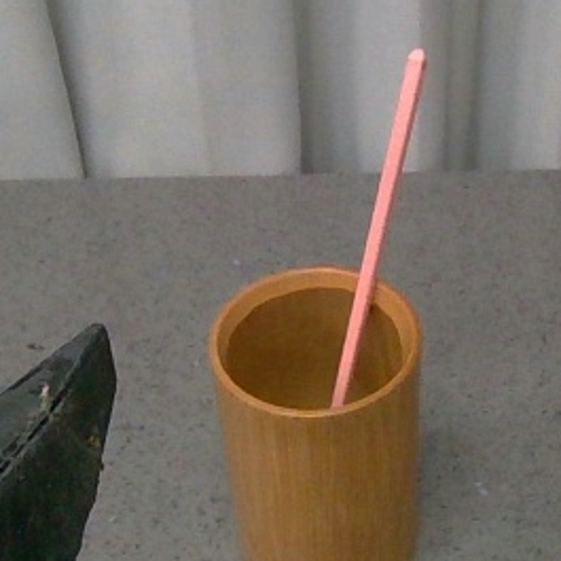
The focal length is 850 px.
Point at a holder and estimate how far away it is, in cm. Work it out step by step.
Position in the image: (316, 445)
Edges: (227, 445), (418, 445)
Span in the image = 418 - 227 = 191 px
Real span ~ 7.2 cm
Depth = focal length * real span / span in the image = 850 * 7.2 / 191 = 32.0 cm
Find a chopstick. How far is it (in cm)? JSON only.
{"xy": [386, 212], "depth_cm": 33.9}
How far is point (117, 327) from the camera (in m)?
0.51
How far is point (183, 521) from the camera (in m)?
0.39
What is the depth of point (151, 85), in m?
0.63
